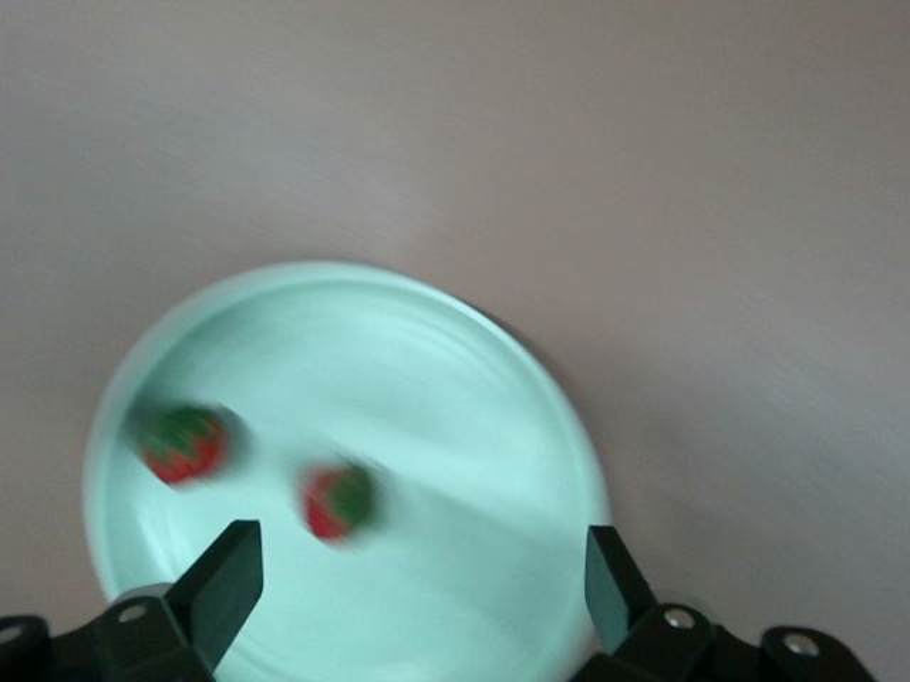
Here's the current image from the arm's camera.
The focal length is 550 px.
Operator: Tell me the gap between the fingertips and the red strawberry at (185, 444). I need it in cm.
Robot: 10.9 centimeters
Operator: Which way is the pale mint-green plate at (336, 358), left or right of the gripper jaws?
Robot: left
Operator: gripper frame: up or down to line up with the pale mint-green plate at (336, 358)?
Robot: up
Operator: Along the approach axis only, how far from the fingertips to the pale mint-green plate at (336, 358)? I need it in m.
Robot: 0.061 meters
